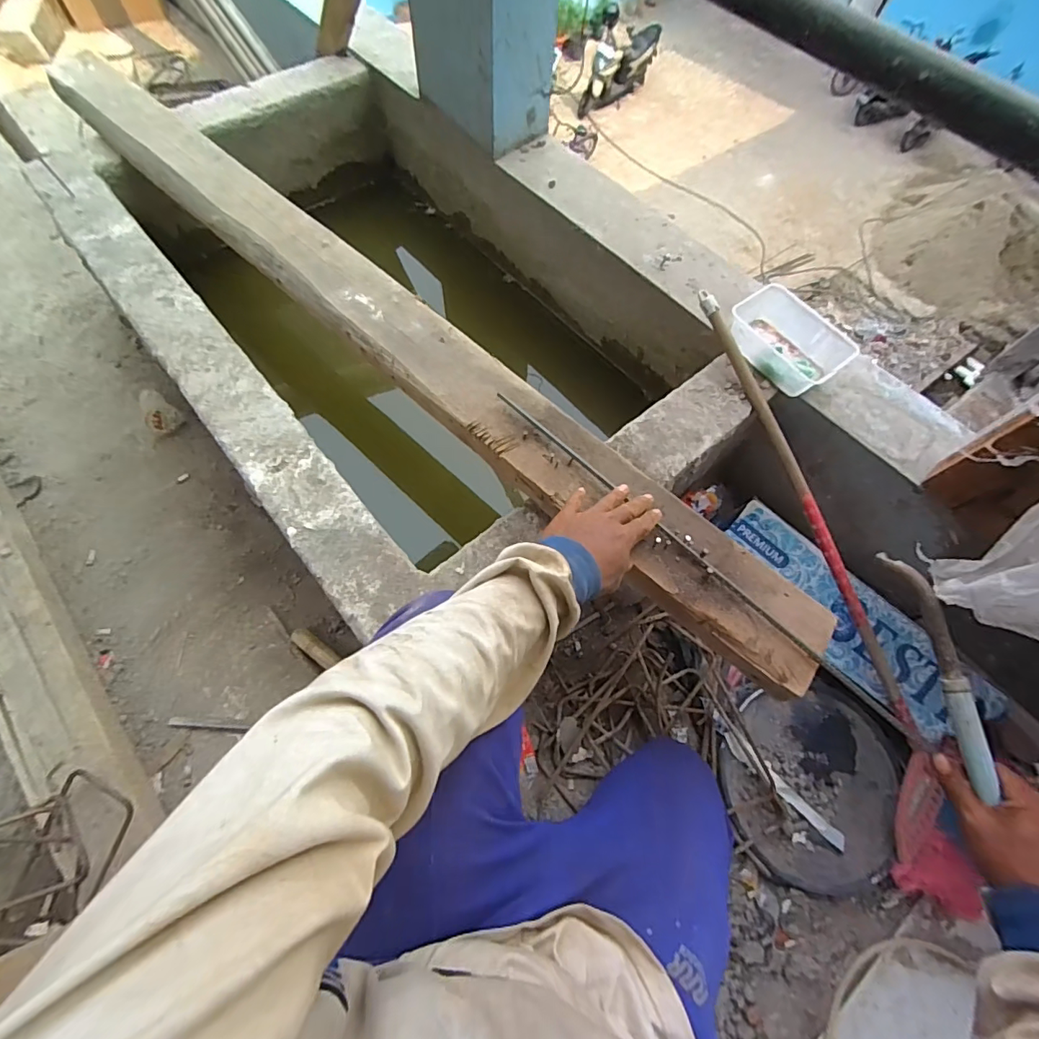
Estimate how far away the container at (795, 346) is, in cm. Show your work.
Opposite edges: (740, 301), (830, 377)
Actual size ≈ 17.9 cm
Size in the image = √((830 − 740)² + (377 − 301)²) = 118 px
Focal length ≈ 490 px
Distance from the camera = focal length × actual size ÷ size in the image = 490 × 17.9 ÷ 118 = 74.3 cm
